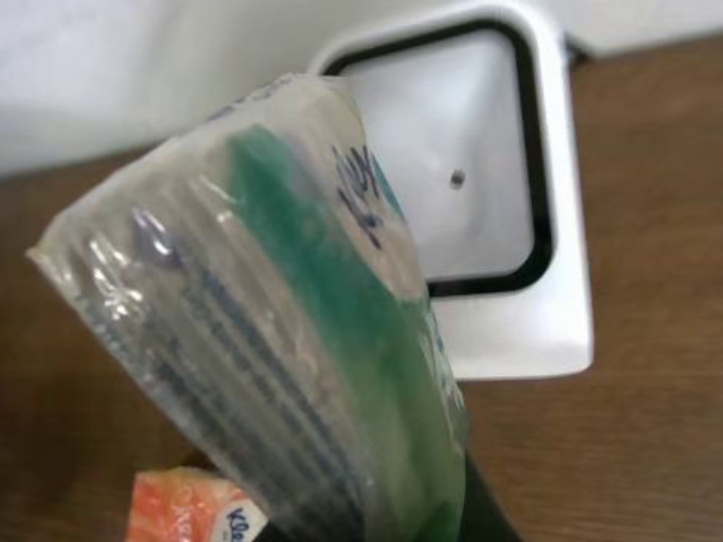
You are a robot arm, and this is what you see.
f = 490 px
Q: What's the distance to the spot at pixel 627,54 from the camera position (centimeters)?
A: 22.0
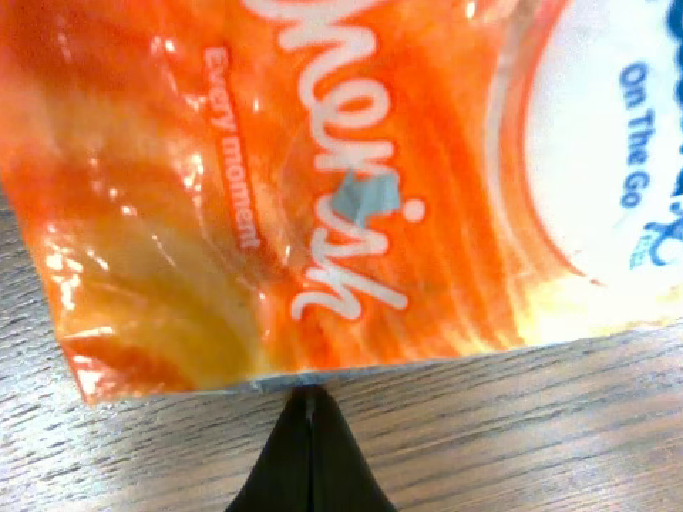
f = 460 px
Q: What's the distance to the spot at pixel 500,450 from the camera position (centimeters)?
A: 11.2
